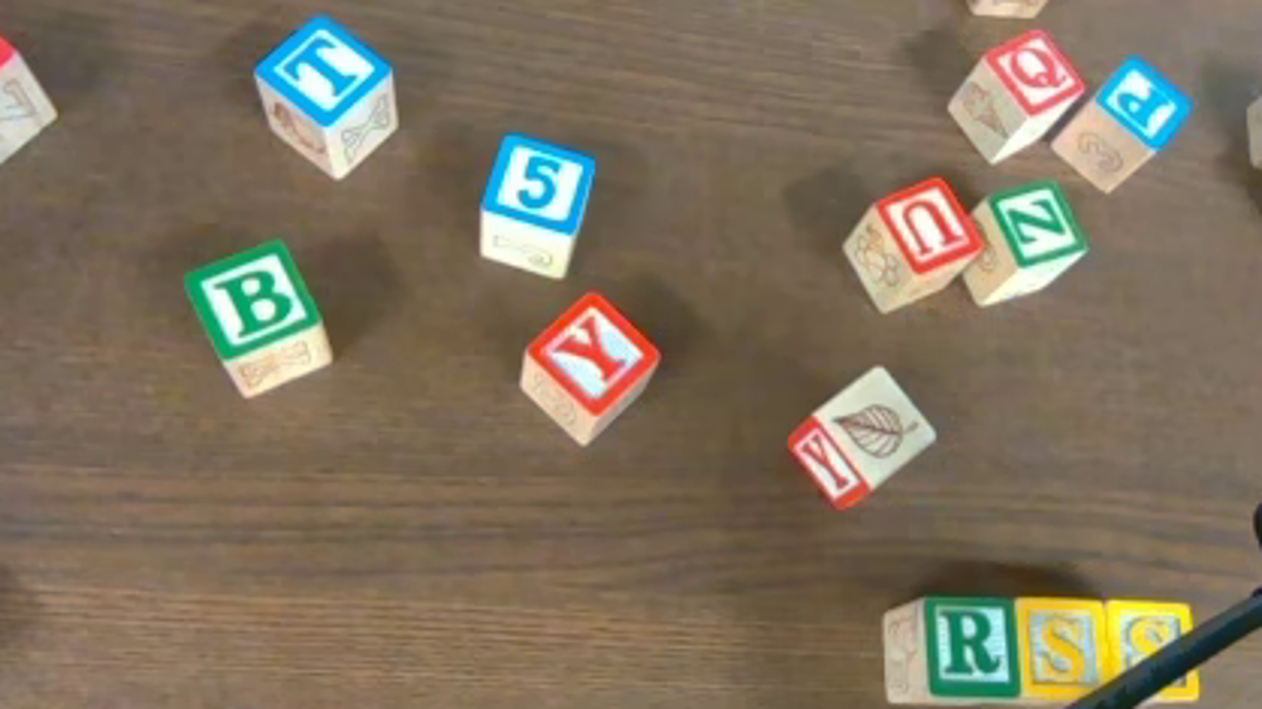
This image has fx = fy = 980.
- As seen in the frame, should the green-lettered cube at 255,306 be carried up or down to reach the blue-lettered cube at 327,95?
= up
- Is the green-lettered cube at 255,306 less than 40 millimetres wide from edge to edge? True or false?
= True
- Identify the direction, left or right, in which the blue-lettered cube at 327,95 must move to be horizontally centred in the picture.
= right
